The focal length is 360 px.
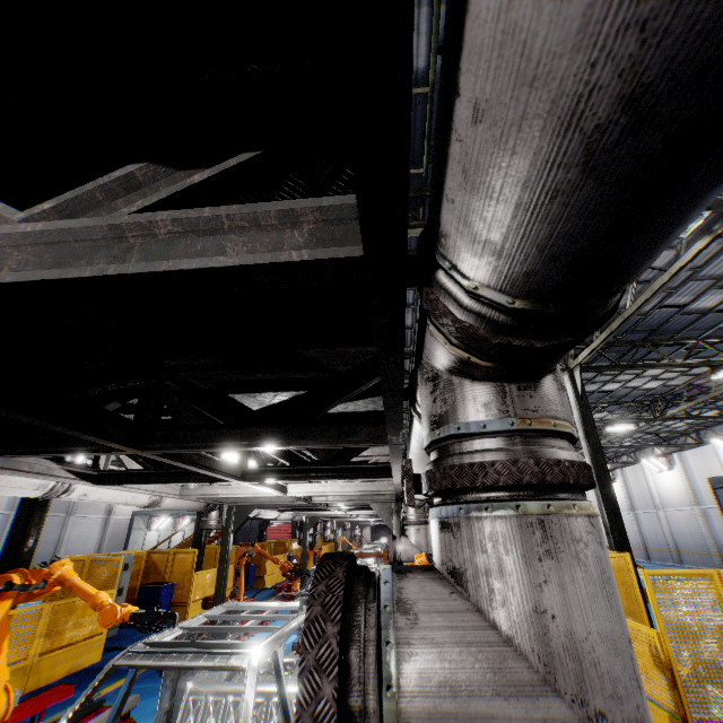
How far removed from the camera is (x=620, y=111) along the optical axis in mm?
400

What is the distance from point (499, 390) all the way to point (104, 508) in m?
37.4

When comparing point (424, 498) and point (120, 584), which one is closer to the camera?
point (424, 498)

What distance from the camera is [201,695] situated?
4.59 metres

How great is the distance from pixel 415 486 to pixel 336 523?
2366cm

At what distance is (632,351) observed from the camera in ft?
47.5

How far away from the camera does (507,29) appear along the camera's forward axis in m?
0.41

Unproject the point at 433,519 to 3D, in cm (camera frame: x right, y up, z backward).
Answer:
(23, -50, -115)

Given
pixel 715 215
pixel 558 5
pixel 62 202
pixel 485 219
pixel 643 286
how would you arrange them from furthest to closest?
pixel 643 286 → pixel 715 215 → pixel 62 202 → pixel 485 219 → pixel 558 5

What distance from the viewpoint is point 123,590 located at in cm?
1144

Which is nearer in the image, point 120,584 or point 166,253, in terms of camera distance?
point 166,253

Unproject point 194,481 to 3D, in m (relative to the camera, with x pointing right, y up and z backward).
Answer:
(-2.14, -1.55, -4.65)

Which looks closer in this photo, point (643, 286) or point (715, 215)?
point (715, 215)

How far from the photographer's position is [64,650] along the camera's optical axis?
798 cm

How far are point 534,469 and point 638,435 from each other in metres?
34.3

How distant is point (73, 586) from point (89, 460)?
29.9 m

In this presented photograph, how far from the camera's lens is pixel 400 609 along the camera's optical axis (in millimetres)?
934

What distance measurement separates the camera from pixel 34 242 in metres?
0.99

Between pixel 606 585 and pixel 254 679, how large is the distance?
3.40m

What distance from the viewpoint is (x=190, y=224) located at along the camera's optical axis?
0.95 m

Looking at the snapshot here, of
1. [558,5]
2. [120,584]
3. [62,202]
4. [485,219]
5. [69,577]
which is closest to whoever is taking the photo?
[558,5]

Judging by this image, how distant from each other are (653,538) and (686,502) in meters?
5.94

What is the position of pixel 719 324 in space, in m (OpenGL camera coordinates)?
(12.33, 1.27, -12.47)
